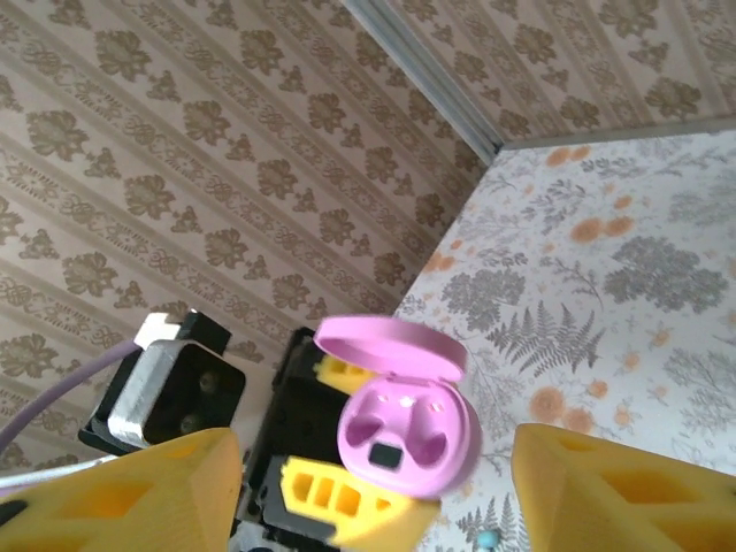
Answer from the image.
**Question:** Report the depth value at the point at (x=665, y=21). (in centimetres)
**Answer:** That's 49.7cm.

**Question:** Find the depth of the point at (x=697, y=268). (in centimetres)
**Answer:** Approximately 45.1cm.

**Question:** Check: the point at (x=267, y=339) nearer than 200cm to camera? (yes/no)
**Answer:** yes

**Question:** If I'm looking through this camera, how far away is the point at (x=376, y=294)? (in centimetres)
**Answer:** The point at (x=376, y=294) sits about 86.8cm away.

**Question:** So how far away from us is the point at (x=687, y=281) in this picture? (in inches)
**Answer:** 17.8in from the camera.

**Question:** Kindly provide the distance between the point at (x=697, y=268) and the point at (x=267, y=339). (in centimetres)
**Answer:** That's roughly 62.4cm.

